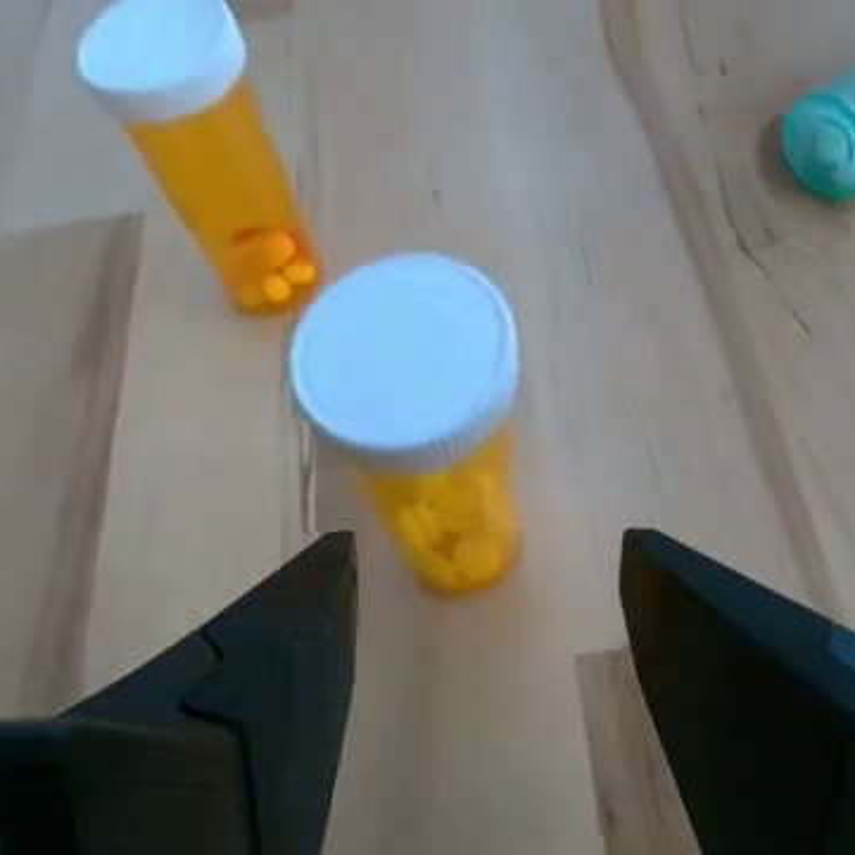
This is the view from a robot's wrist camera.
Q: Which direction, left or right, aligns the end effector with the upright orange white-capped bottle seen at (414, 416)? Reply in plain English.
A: Left, I think.
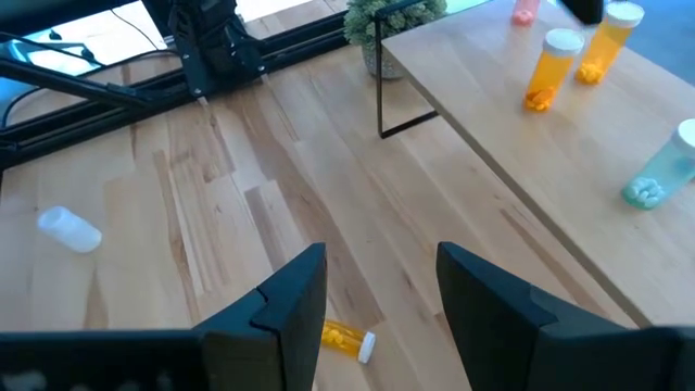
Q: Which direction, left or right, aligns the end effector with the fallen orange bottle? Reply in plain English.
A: Left, I think.
